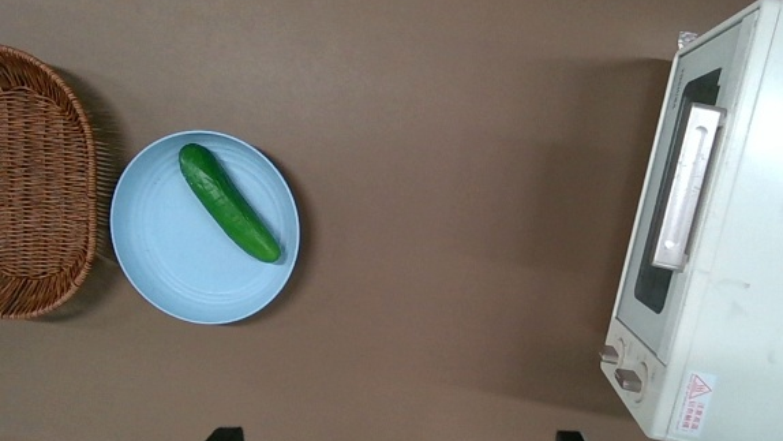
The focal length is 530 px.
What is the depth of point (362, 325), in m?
0.647
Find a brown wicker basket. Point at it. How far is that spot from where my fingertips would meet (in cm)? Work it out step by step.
Where the fingertips would meet: pixel (409, 431), depth ≈ 15.5 cm
Brown wicker basket: pixel (47, 139), depth ≈ 62.6 cm
Ahead = object depth − fingertip depth = 62.6 − 15.5 = 47.1 cm
Right of the fingertips ≈ -46.6 cm
Down from the fingertips ≈ -18.7 cm
Straight-line distance = √(ahead² + right² + down²) = √(47.1² + (-46.6)² + (-18.7)²) = 68.8 cm
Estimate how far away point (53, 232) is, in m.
0.641
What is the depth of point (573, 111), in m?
0.602
